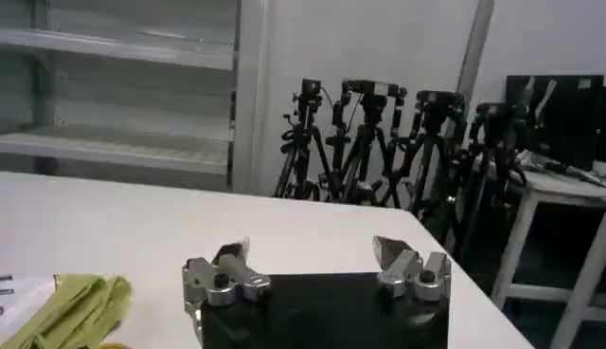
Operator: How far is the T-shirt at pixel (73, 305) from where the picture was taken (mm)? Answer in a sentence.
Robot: Relative to the camera, the T-shirt at pixel (73, 305) sits at a depth of 323 millimeters.
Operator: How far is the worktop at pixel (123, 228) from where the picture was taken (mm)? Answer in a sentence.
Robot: Relative to the camera, the worktop at pixel (123, 228) sits at a depth of 500 millimeters.
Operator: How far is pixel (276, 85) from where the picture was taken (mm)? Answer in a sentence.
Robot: Relative to the camera, pixel (276, 85) sits at a depth of 1594 millimeters.
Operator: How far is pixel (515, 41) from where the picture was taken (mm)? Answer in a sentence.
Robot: Relative to the camera, pixel (515, 41) sits at a depth of 1594 millimeters.
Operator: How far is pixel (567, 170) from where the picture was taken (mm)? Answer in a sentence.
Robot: Relative to the camera, pixel (567, 170) sits at a depth of 1482 millimeters.
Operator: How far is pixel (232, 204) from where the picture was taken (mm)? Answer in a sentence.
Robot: Relative to the camera, pixel (232, 204) sits at a depth of 644 millimeters.
